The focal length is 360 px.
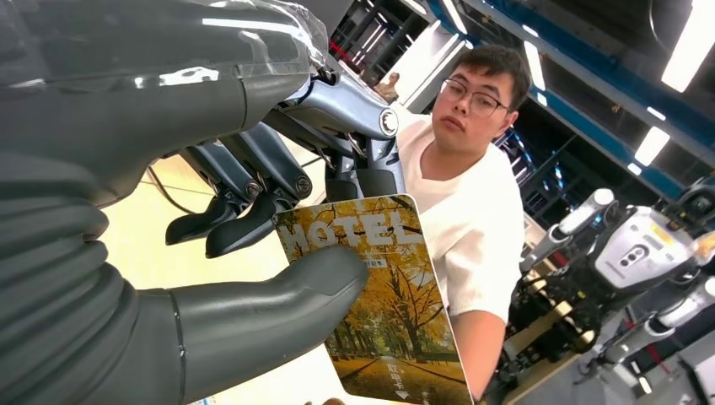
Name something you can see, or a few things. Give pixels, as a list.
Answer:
- card (380, 305)

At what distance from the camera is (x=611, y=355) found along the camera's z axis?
1.725m
